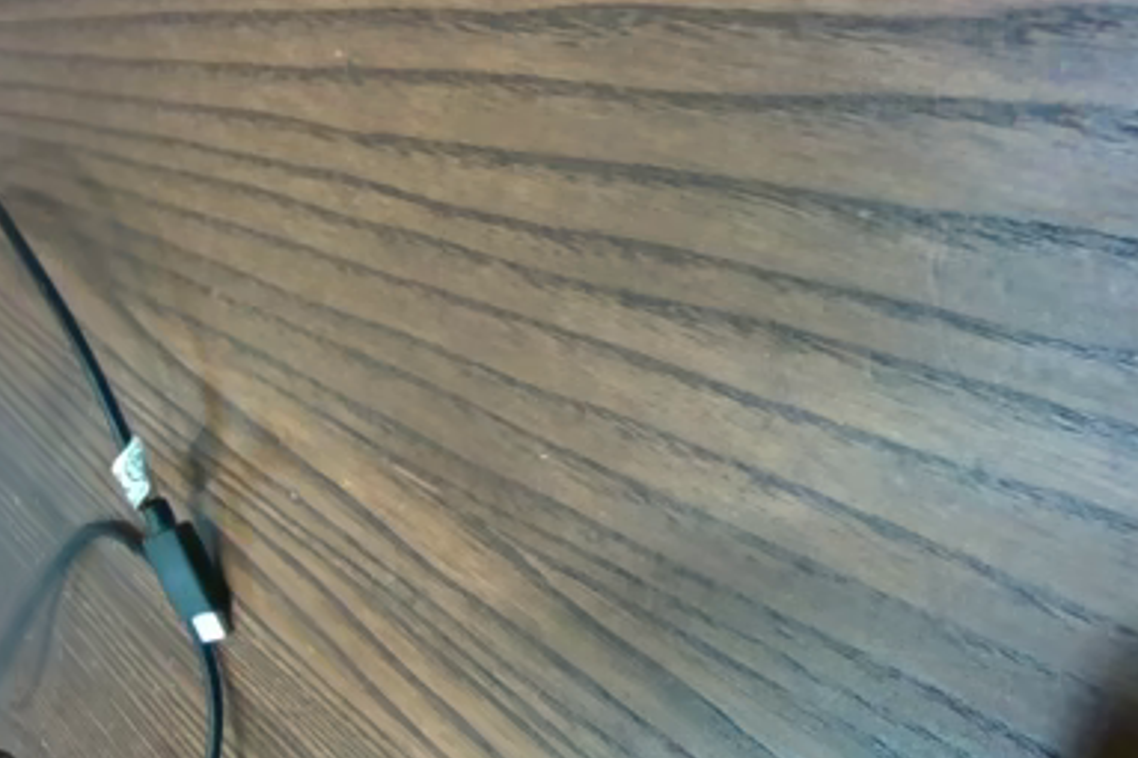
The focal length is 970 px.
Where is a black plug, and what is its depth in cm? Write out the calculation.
Location: (191, 578)
Opposite edges: (149, 500), (222, 637)
Size in the image = √((222 − 149)² + (637 − 500)²) = 155 px
Physical size ≈ 3.5 cm
Distance from the camera = focal length × physical size / size in the image = 970 × 3.5 / 155 = 21.9 cm
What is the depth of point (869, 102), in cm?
10.7
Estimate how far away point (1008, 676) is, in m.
0.10
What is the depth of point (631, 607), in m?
0.14
